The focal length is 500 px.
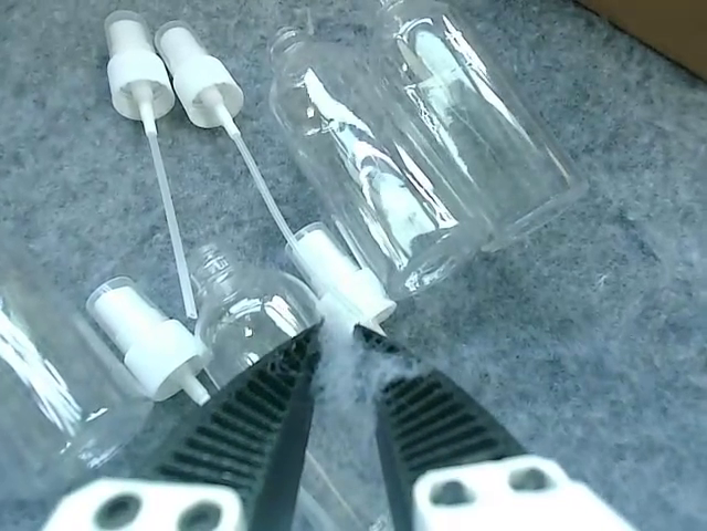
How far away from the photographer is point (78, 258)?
0.630ft

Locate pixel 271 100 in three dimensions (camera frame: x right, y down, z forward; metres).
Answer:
(-0.035, -0.070, 0.213)

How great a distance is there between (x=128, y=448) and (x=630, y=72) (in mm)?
248

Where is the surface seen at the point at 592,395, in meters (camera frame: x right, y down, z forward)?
(0.084, 0.046, 0.176)

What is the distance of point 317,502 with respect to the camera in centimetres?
16.5

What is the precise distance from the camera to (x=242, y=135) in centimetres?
20.8

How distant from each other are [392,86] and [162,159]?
101mm

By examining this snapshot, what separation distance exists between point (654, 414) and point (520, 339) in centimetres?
5.1

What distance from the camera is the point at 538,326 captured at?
0.183m

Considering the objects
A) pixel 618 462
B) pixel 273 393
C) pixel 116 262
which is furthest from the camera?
pixel 116 262

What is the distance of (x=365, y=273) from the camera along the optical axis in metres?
0.177

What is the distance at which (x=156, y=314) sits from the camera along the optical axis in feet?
0.567

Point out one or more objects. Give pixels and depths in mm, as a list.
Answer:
- small bottle [249,311]: 162 mm
- wide bottle [431,145]: 203 mm

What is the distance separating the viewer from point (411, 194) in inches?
7.74

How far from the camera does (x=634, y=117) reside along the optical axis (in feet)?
0.684

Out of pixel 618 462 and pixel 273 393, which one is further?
pixel 618 462

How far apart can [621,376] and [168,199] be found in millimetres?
180
